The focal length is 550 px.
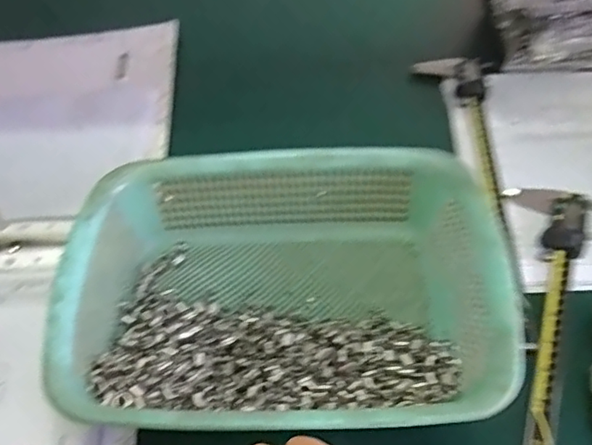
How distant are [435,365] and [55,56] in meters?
0.580

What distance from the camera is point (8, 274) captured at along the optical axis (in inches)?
17.87

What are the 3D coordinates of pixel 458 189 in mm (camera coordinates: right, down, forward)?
(122, -22, 422)

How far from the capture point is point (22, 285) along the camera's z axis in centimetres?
44.8

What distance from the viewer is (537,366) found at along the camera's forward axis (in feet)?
1.286

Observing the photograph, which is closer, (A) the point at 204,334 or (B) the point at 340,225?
(A) the point at 204,334

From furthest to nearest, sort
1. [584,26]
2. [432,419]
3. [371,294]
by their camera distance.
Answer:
1. [584,26]
2. [371,294]
3. [432,419]

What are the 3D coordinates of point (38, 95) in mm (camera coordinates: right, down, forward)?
(-294, -140, 648)

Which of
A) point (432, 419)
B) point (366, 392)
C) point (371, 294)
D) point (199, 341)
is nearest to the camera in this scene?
point (432, 419)

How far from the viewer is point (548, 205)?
0.500 meters

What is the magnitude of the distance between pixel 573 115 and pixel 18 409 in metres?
0.577

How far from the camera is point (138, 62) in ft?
2.271

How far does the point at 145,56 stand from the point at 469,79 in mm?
380

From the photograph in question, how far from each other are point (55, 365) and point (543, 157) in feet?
1.568

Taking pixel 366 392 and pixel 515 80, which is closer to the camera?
pixel 366 392

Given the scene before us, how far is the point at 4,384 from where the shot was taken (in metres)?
0.386

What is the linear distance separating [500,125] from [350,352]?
326mm

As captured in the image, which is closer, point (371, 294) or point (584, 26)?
point (371, 294)

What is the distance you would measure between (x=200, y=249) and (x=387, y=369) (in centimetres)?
19.2

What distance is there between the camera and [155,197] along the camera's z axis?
18.13 inches

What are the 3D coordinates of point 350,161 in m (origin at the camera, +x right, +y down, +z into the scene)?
(0.042, -0.045, 0.444)

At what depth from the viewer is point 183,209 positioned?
1.544ft

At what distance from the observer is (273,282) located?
46.1cm
